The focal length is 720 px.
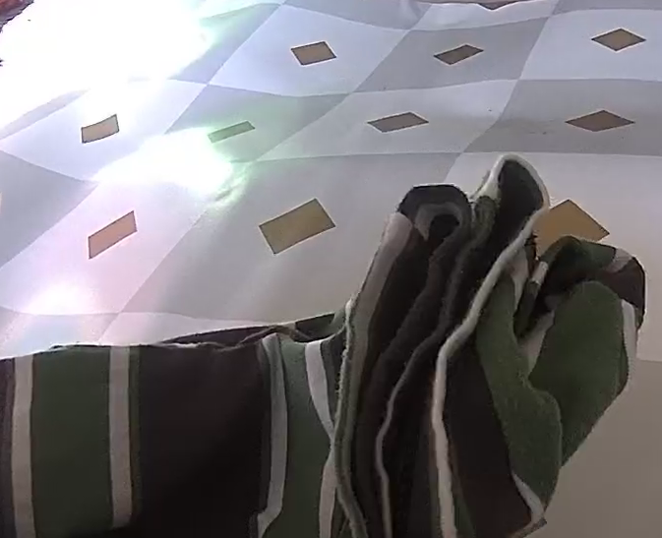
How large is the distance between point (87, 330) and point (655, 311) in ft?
1.113

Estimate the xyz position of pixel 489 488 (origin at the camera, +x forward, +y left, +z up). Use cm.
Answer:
(11.0, -2.5, -3.4)

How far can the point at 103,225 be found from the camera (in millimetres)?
585

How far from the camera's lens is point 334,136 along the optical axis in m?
0.618

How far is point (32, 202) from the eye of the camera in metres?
0.645

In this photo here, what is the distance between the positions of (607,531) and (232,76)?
2.204ft

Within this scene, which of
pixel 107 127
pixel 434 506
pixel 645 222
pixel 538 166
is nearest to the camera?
pixel 434 506

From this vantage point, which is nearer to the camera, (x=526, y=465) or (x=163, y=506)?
(x=526, y=465)

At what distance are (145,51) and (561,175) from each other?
0.647 m

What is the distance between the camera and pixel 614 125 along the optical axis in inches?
21.01

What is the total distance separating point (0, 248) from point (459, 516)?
0.566 m

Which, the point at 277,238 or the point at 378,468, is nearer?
the point at 378,468

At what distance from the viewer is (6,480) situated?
0.590 ft

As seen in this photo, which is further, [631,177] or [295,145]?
[295,145]

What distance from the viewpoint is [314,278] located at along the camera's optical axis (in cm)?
43.0

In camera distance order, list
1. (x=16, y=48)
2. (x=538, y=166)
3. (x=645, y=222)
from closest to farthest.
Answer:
1. (x=645, y=222)
2. (x=538, y=166)
3. (x=16, y=48)

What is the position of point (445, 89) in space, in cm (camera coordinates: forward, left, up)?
(67.5, -10.4, 17.1)

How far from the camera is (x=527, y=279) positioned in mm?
132

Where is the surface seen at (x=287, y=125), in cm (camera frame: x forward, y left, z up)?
(67.4, 4.1, 13.4)

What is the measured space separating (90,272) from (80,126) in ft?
1.055

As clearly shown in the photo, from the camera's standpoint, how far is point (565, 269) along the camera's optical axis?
13.6cm

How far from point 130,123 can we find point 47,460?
2.086 ft

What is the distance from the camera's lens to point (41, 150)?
2.391ft
